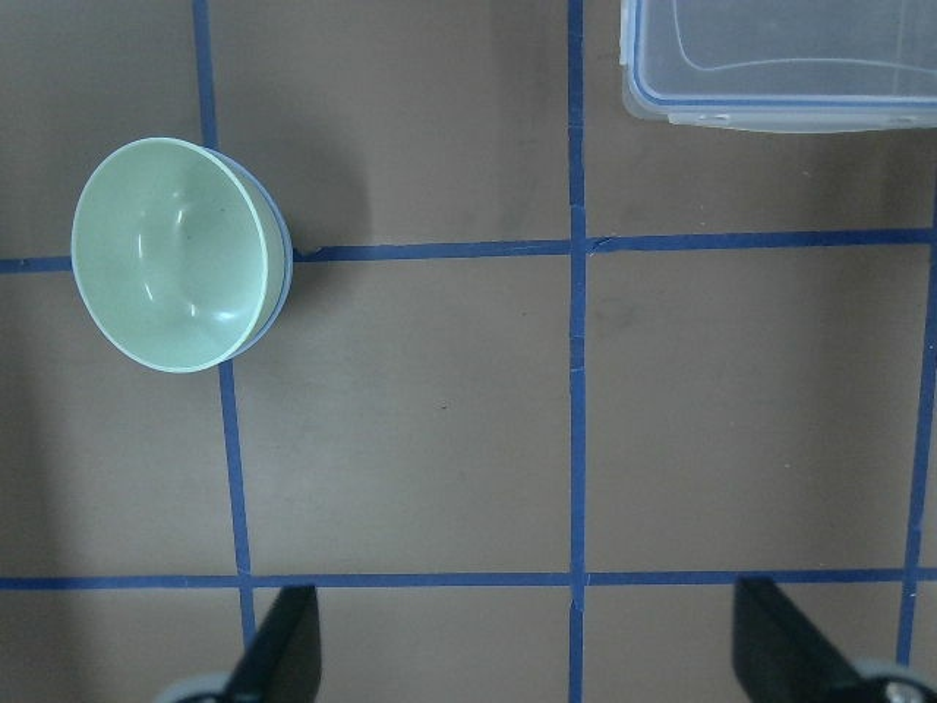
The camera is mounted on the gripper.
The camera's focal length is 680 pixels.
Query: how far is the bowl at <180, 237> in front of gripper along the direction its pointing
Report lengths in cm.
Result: Still 31.1 centimetres.
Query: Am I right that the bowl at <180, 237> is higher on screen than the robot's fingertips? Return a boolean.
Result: True.
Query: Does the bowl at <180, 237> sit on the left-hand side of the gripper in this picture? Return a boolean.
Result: True
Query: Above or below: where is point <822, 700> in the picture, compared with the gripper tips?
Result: In the picture, point <822, 700> is below the gripper tips.
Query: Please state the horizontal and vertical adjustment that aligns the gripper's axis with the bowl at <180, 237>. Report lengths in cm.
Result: Shift 20.9 centimetres left and 10.0 centimetres up.
